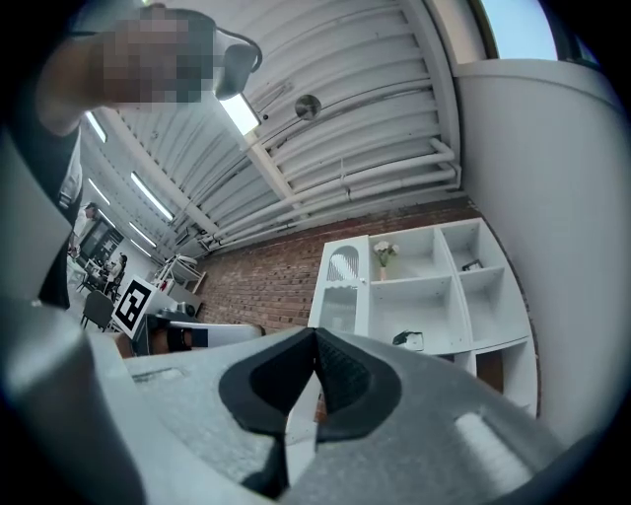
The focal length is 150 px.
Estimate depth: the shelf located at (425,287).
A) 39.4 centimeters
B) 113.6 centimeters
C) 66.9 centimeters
C)
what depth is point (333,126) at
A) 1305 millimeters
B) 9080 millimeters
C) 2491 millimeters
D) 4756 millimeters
A)
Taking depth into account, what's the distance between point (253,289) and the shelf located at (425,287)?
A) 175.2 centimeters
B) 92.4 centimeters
A)
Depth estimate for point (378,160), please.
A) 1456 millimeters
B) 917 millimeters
A)
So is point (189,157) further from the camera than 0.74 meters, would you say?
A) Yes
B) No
A)
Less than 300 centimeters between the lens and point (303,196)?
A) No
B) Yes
B)
